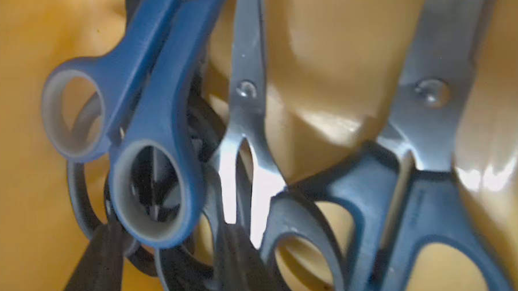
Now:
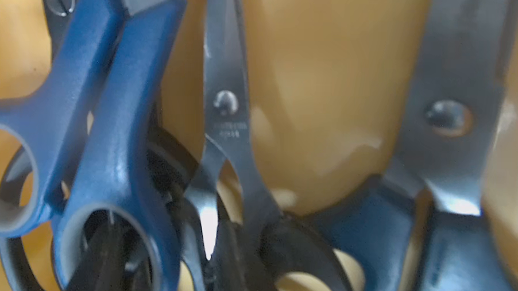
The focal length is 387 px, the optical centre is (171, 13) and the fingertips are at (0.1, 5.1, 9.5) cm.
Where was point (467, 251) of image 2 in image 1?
[439, 200]
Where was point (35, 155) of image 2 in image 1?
[105, 100]
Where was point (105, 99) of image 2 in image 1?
[161, 62]
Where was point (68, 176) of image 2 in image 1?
[126, 120]
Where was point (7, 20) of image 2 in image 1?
out of view
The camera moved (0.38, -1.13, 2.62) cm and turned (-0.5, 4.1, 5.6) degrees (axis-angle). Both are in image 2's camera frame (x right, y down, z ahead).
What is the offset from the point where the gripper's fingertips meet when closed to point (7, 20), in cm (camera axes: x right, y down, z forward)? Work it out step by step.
Match in image 1: out of view, so can't triangulate
Estimated depth ≈ 12.6 cm
Right of the camera = (x − centre x) × depth / focal length = (7 − 171) × 12.6 / 387 = -5.3 cm
Down from the camera = (y − centre y) × depth / focal length = (20 − 13) × 12.6 / 387 = 0.2 cm
From the fingertips = (right, down, depth) − fingertips = (-5.3, 0.2, 12.6) − (0.1, 5.1, 9.5) = (-5.4, -4.9, 3.1) cm
Would the fingertips close on that exact spot? no
